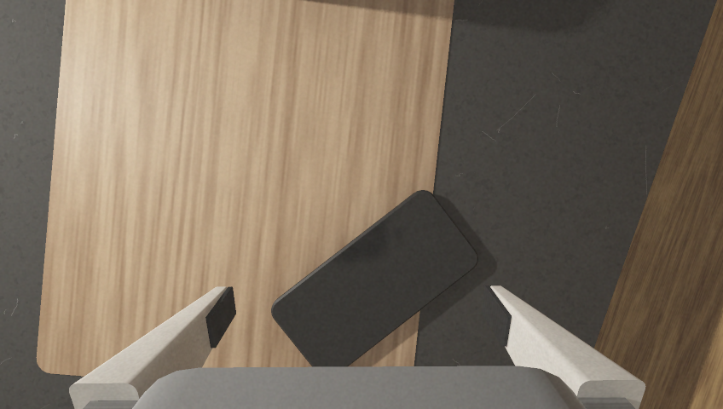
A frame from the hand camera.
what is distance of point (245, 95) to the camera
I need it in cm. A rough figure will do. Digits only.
24

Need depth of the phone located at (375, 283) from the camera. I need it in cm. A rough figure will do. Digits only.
24

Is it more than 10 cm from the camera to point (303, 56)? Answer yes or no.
Yes

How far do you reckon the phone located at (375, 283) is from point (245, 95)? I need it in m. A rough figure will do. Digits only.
0.17

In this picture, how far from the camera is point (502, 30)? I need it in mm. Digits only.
244

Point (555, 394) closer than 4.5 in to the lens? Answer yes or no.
Yes

